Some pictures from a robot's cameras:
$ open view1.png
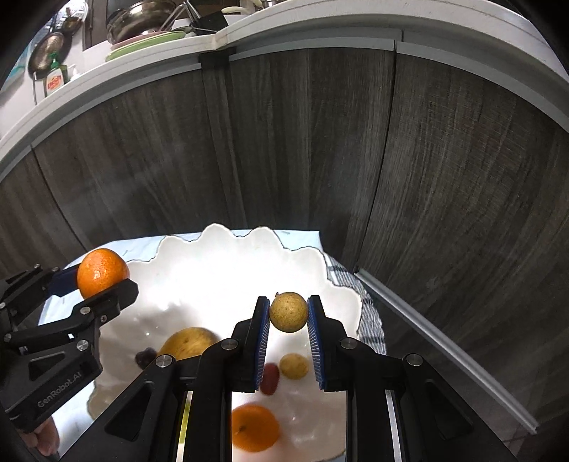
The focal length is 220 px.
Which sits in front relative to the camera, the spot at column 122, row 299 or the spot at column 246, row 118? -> the spot at column 122, row 299
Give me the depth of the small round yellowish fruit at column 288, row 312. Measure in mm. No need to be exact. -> approx. 103 mm
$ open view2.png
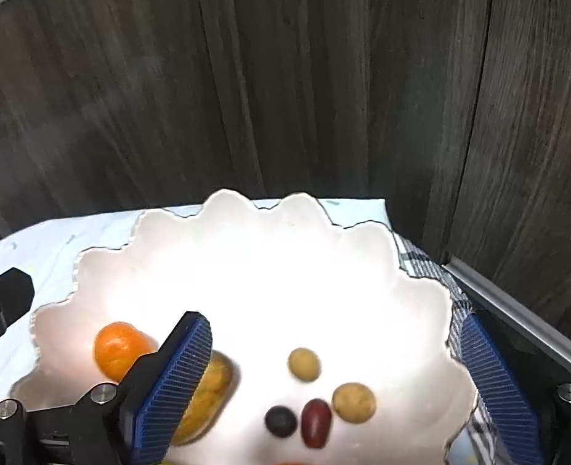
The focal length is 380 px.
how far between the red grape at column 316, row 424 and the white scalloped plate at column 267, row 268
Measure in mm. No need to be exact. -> approx. 124 mm
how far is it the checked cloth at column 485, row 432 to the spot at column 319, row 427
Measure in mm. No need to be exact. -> approx. 110 mm
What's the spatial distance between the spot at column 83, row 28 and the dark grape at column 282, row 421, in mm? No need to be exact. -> approx. 466 mm
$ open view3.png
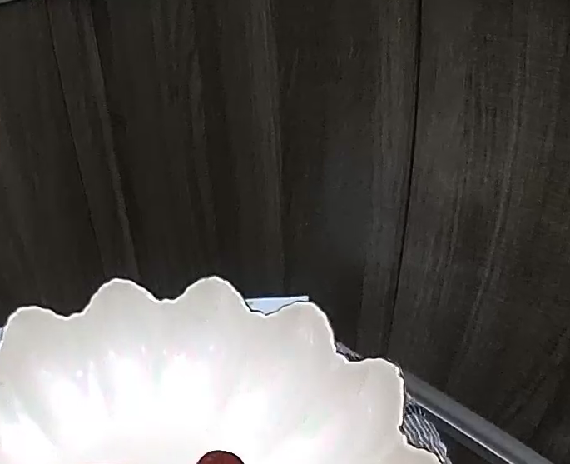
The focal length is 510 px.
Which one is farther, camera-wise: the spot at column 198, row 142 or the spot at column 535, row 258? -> the spot at column 198, row 142
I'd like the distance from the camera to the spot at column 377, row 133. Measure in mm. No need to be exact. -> approx. 340 mm
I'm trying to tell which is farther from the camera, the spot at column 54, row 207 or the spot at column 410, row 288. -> the spot at column 54, row 207
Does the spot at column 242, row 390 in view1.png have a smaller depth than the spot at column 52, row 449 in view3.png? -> yes
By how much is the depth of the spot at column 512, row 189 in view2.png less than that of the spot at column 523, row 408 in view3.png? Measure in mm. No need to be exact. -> 70 mm
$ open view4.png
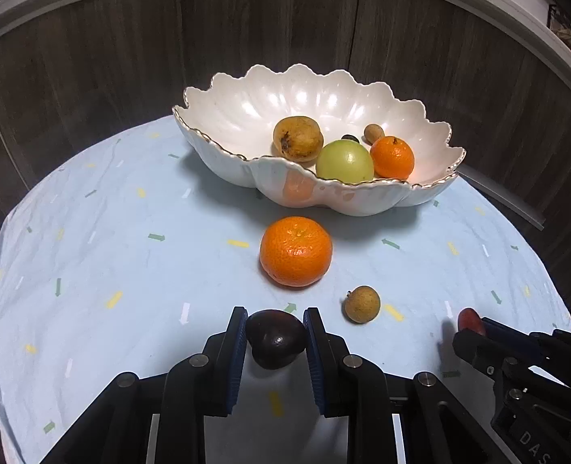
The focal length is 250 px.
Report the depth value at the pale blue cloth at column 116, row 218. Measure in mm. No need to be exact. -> approx. 184 mm
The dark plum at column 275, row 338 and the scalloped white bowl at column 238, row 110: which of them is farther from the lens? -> the scalloped white bowl
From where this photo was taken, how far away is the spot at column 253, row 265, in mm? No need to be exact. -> approx. 168 mm
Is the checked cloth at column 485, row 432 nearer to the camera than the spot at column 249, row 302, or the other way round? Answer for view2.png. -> the checked cloth at column 485, row 432
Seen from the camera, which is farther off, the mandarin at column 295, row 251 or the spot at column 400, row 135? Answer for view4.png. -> the spot at column 400, row 135
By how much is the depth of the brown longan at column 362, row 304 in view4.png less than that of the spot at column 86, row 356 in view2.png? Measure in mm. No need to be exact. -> 114 mm
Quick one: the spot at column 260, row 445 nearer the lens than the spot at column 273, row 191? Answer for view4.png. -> yes
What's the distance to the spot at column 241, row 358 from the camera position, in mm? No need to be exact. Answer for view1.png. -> approx. 71 mm
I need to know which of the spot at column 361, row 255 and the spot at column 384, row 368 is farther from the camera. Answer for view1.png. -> the spot at column 361, row 255
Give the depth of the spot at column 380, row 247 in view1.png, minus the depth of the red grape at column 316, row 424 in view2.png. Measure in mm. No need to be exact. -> 77 mm
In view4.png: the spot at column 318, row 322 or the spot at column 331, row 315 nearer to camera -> the spot at column 318, row 322
